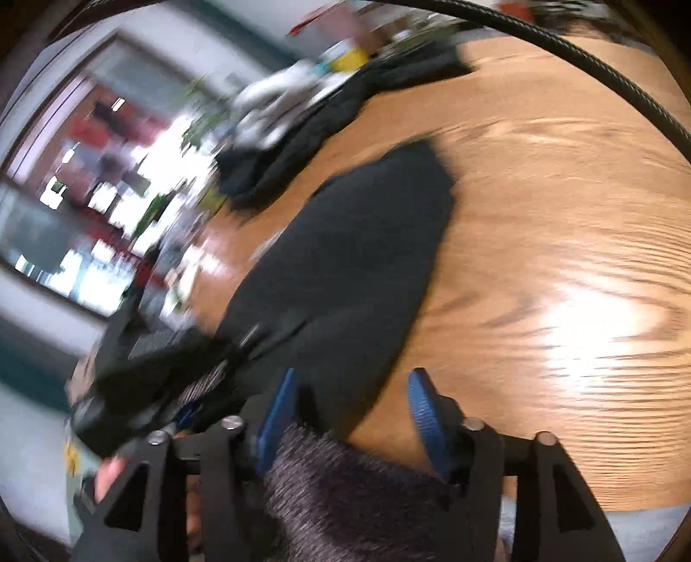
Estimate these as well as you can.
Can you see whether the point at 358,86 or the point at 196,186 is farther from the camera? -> point at 196,186
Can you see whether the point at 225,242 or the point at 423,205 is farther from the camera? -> point at 225,242
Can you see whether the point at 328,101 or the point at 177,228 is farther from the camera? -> point at 177,228
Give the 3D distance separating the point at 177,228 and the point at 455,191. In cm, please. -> 69.1
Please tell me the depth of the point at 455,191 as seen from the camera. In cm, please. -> 19.1
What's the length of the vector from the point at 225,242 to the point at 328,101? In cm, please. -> 30.9
